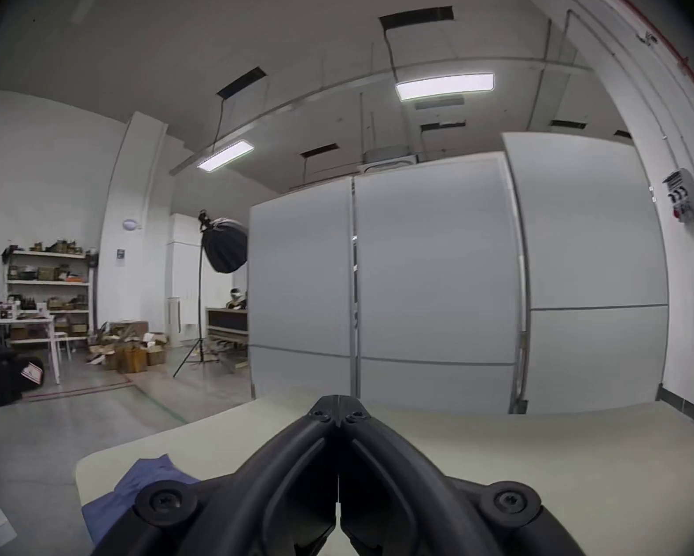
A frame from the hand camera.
- depth order the spot at pixel (326, 331) vs the spot at pixel (510, 130) - farther: spot at pixel (510, 130)
- viewer distance to the spot at pixel (345, 280) (centimetres): 163
- the spot at pixel (259, 287) z distance from camera (centimetres): 195
- more distant: the spot at pixel (338, 195) or the spot at pixel (455, 90): spot at pixel (455, 90)
- lens-to-spot at pixel (435, 257) distance (centimetres): 141
- Euclidean the spot at pixel (510, 130)–the spot at pixel (259, 287) (centimetres): 767
- the spot at pixel (345, 280)–the spot at pixel (435, 257) distance (centimetres): 58
